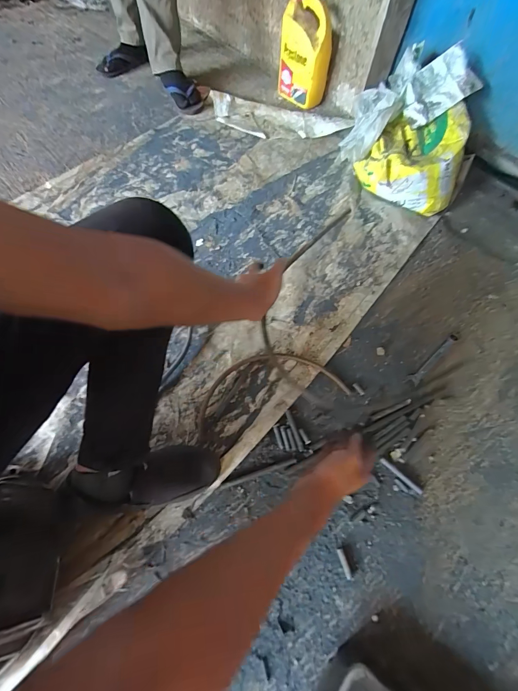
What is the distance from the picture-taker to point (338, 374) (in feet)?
2.470

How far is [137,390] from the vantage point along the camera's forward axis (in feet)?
1.661

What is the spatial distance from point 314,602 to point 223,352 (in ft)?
1.652

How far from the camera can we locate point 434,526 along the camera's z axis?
609 millimetres

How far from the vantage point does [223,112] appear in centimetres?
118.9

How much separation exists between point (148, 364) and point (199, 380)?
0.805ft

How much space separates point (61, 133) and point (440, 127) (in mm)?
1258

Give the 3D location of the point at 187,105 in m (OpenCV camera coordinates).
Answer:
(-0.265, -0.888, 1.193)

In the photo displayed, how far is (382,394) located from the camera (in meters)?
0.729

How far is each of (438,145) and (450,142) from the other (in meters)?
0.035

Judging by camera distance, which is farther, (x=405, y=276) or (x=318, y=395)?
(x=405, y=276)

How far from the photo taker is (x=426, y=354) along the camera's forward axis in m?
0.779

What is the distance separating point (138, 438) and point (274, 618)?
0.366 m

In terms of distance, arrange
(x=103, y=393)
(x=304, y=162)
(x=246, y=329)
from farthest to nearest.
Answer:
(x=304, y=162)
(x=246, y=329)
(x=103, y=393)

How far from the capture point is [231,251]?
923 millimetres

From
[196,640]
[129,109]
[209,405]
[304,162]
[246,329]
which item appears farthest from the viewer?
[129,109]

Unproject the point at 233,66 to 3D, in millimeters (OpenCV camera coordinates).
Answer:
(-114, -1253, 1446)

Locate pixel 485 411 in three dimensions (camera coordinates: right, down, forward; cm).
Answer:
(49.5, 14.5, 71.5)

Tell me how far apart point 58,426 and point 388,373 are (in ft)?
2.386

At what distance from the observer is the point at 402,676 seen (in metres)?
0.517

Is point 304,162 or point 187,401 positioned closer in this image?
point 187,401

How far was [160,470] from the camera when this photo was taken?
59.7cm

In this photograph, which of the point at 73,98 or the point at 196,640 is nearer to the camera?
the point at 196,640
